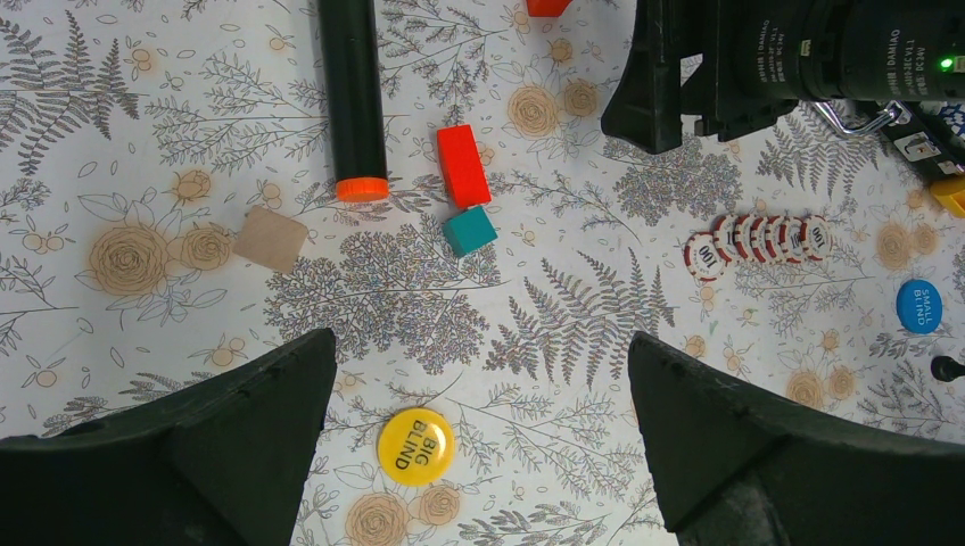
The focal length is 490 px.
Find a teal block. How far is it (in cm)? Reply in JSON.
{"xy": [469, 230], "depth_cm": 31.8}
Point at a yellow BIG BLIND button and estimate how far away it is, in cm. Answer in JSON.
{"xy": [415, 446], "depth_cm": 31.8}
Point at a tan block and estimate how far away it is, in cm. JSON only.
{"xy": [270, 238], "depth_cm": 30.2}
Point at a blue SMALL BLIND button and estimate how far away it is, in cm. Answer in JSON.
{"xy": [918, 304], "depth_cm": 44.6}
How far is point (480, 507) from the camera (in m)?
0.33
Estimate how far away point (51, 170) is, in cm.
27.9
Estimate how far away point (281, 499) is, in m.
0.11
